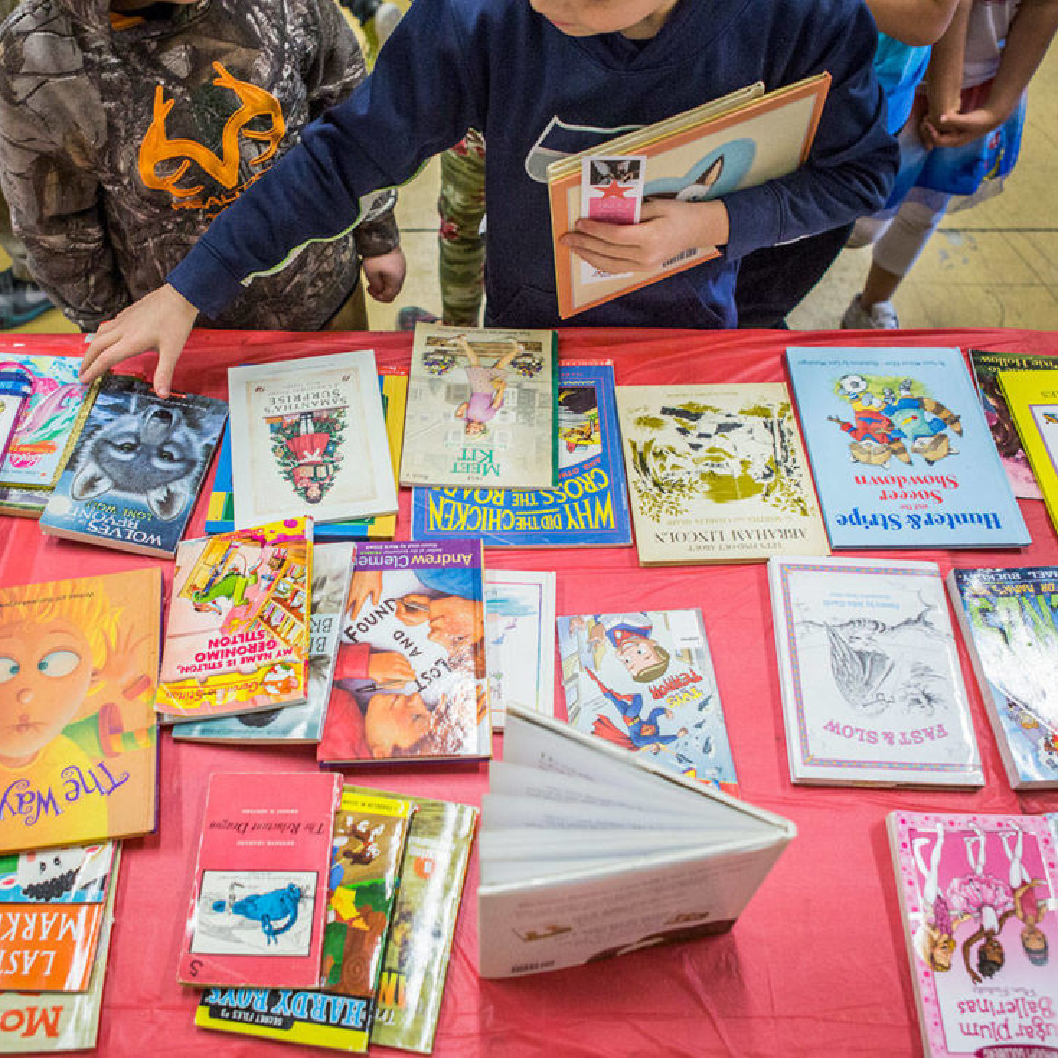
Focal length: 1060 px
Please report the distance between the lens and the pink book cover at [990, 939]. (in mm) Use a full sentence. The estimated depth of the pink book cover at [990, 939] from the camera is 846 millimetres.
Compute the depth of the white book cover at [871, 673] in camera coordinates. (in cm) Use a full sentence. The white book cover at [871, 673] sits 96.9 centimetres from the camera.
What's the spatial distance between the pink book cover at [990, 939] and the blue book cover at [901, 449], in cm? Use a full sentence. As the crow flies, the pink book cover at [990, 939] to the blue book cover at [901, 449] is 49.0 centimetres.
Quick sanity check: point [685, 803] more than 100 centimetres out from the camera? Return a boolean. False
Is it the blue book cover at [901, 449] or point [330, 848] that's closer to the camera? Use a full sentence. Of the blue book cover at [901, 449] and point [330, 848], the shallower in depth is point [330, 848].
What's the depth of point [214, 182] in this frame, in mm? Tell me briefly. The depth of point [214, 182] is 1157 millimetres.
